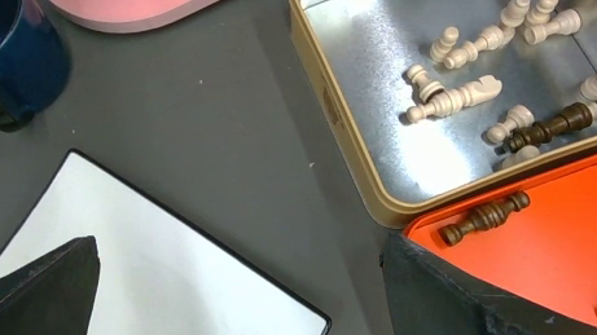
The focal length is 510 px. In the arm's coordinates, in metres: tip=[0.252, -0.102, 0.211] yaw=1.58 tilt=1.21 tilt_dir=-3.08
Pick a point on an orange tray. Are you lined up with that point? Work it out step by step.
Orange tray: pixel (566, 254)
Going straight down, the gripper lands at: (274, 308)
Gap right in the picture ~ 0.183 m
Gap up in the picture ~ 0.032 m
Picture right, in the arm's axes = (cos(yaw), sin(yaw)) = (cos(1.58), sin(1.58)) = (-0.009, 1.000)
Picture up, in the arm's axes = (-sin(yaw), cos(yaw)) = (-1.000, -0.009)
Move = gap right * picture right + gap up * picture up = 0.183 * (-0.009, 1.000) + 0.032 * (-1.000, -0.009) = (-0.034, 0.183) m
Goal = tip + move = (0.252, -0.102) + (-0.034, 0.183) = (0.218, 0.081) m
Length of the move = sqrt((-0.034)**2 + 0.183**2) = 0.186 m
Lined up (within 0.02 m)? 0.186 >= 0.02, so no
